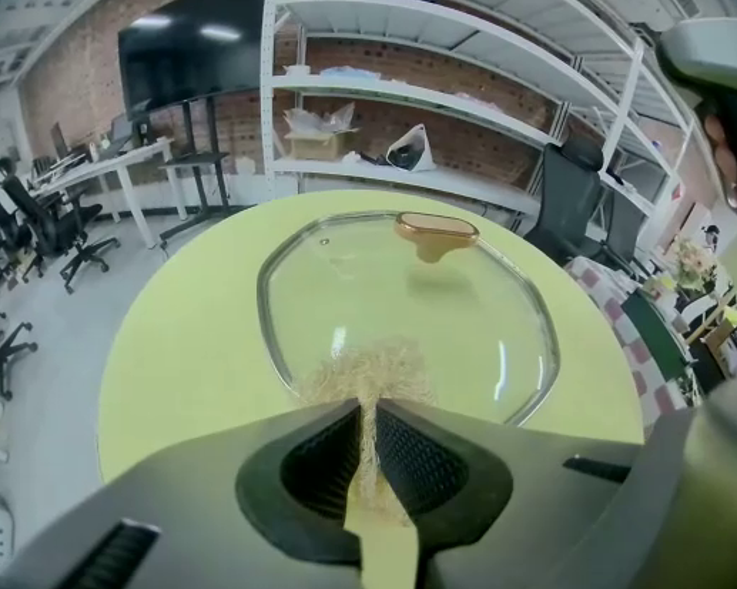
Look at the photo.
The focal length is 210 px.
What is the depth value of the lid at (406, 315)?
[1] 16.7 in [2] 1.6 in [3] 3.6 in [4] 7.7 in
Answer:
[4]
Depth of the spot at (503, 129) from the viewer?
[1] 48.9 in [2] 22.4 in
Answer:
[1]
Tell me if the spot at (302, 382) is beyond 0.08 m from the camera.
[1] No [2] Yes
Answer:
[2]
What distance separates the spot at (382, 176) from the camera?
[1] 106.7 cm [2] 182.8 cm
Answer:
[1]
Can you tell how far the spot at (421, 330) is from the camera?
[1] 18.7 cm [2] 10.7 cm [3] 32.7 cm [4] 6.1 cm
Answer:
[1]
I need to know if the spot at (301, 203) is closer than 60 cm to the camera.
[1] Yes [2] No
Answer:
[1]
